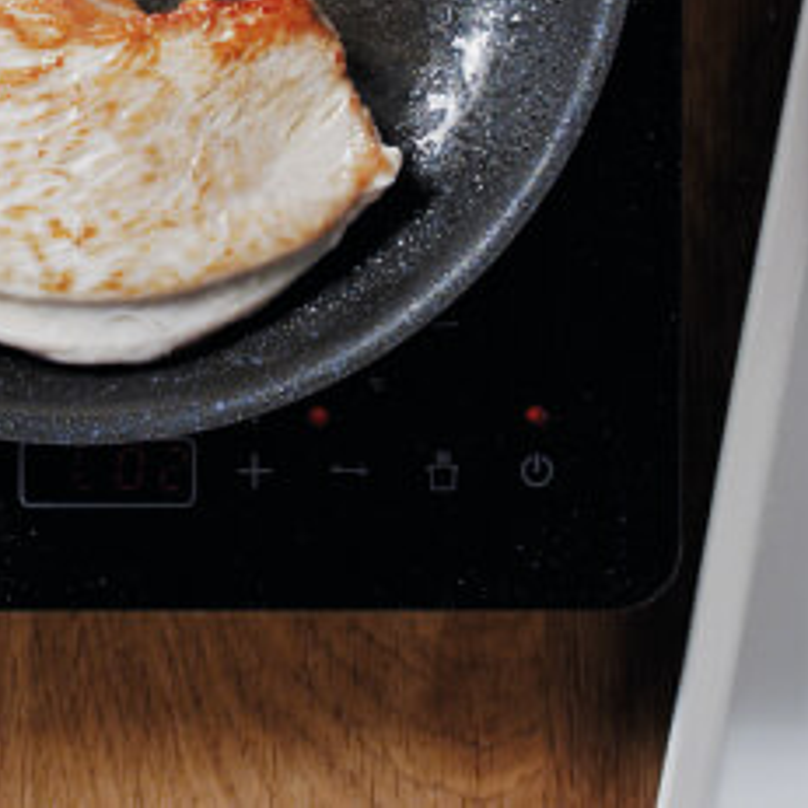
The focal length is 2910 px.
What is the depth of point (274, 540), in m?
0.764
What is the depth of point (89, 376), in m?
0.744
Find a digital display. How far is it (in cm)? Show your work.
Position in the image: (110, 473)
Opposite edges: (19, 477), (194, 473)
Apparent size = √((194 - 19)² + (477 - 473)²) = 175 px
Real size ≈ 4.6 cm
Distance from the camera = focal length × real size / apparent size = 2910 × 4.6 / 175 = 76.5 cm
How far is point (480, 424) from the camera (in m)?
0.761
